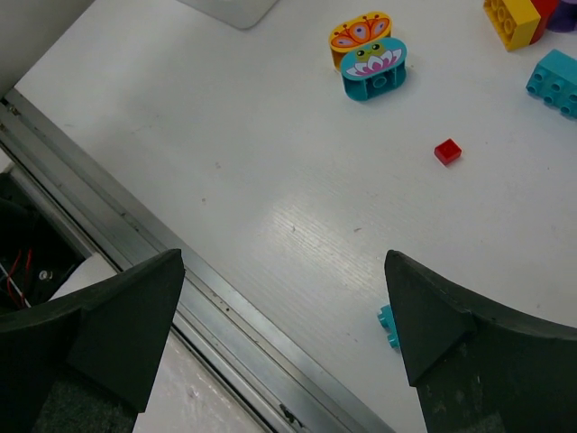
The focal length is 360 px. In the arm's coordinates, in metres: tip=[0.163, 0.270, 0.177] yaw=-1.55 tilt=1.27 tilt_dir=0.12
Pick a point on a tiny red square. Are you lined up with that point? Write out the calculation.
Tiny red square: at (447, 152)
Spot straight below the gripper: (347, 308)
Offset right in the picture: about 0.095 m
Offset up in the picture: about 0.125 m
Picture right, in the arm's axes = (cos(yaw), sin(yaw)) = (cos(-1.55), sin(-1.55)) = (0.021, -1.000)
Picture up, in the arm's axes = (-sin(yaw), cos(yaw)) = (1.000, 0.021)
Move = offset right * picture right + offset up * picture up = 0.095 * (0.021, -1.000) + 0.125 * (1.000, 0.021) = (0.127, -0.092) m
New position = tip + move = (0.163, 0.270) + (0.127, -0.092) = (0.290, 0.178) m
Length of the move = sqrt(0.127^2 + (-0.092)^2) = 0.157 m
Lined up (within 0.02 m)? 0.157 >= 0.02, so no
